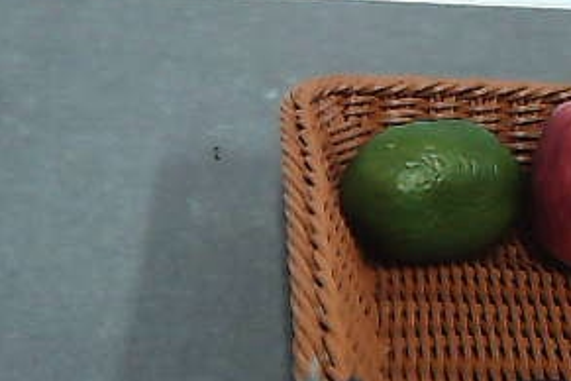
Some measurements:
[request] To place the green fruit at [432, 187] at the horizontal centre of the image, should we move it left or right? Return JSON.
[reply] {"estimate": "left"}
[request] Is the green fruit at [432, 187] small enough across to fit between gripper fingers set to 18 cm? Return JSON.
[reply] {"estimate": true}
